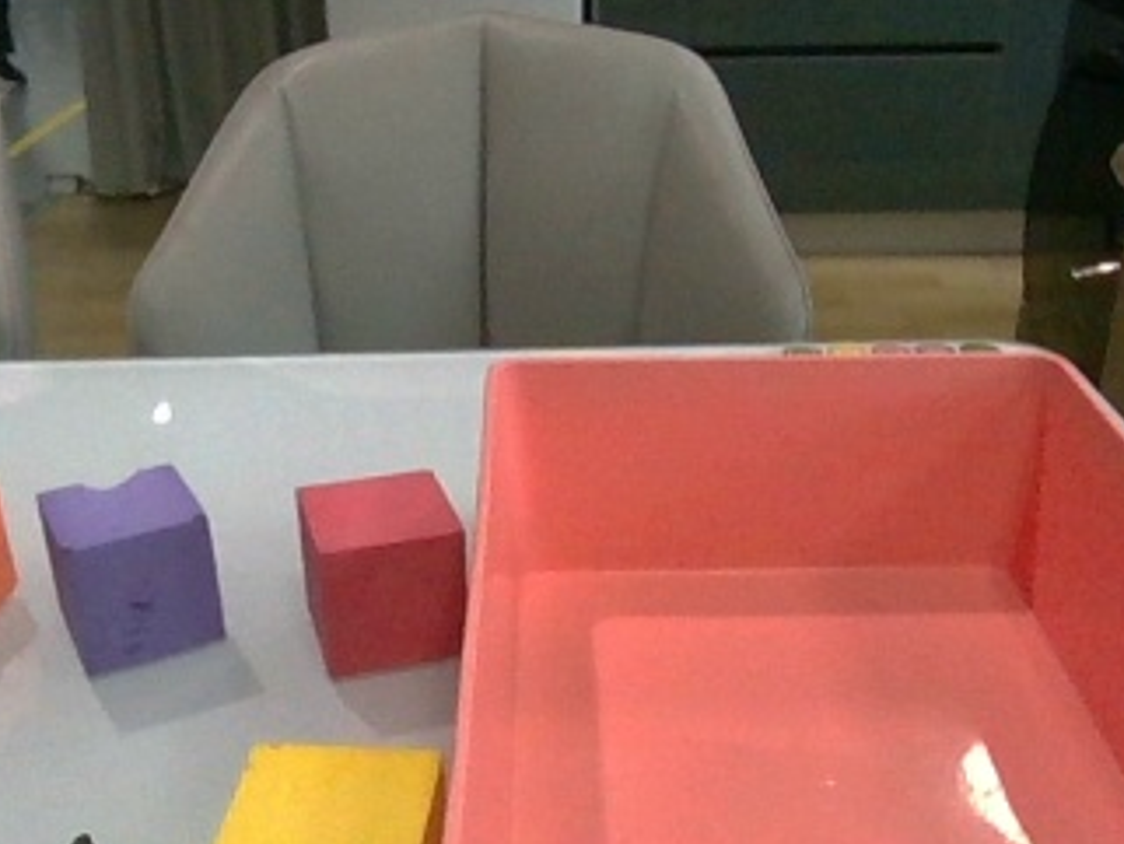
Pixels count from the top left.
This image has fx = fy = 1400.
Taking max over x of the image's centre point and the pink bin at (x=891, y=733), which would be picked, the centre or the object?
the object
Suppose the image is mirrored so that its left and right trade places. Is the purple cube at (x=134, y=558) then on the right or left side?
right
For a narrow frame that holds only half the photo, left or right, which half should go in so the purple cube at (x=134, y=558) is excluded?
right
